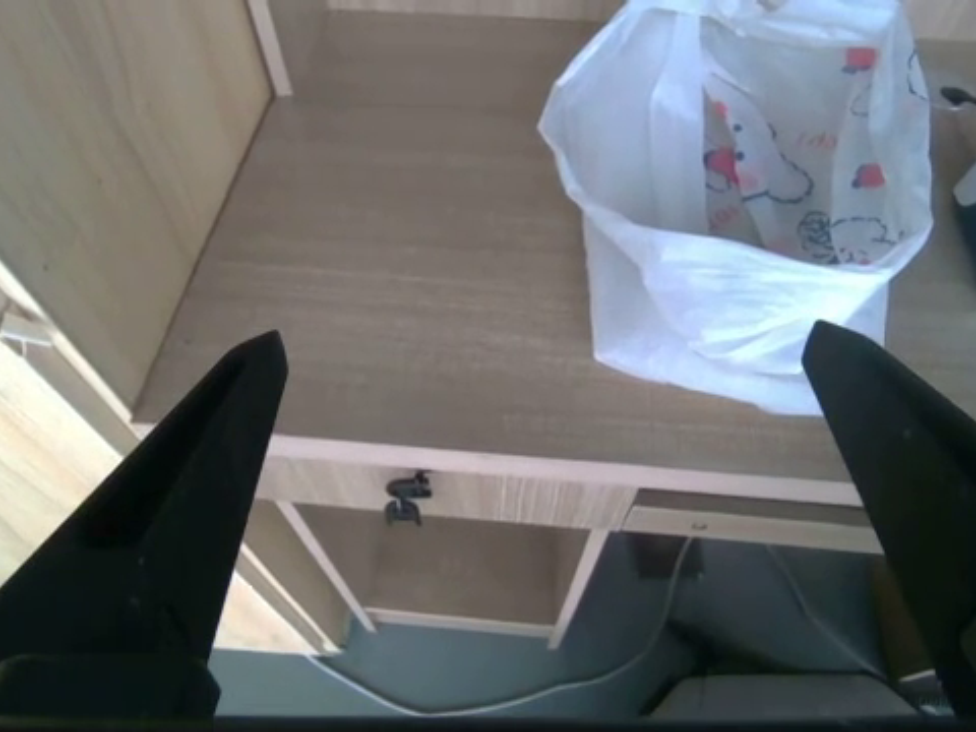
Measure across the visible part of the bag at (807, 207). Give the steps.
Actual span ≈ 18.8 cm
Edges: (582, 207), (930, 207)
Apparent span = 930 - 582 = 348 px
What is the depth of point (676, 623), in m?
0.973
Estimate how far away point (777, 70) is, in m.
0.500
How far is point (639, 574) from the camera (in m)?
1.012
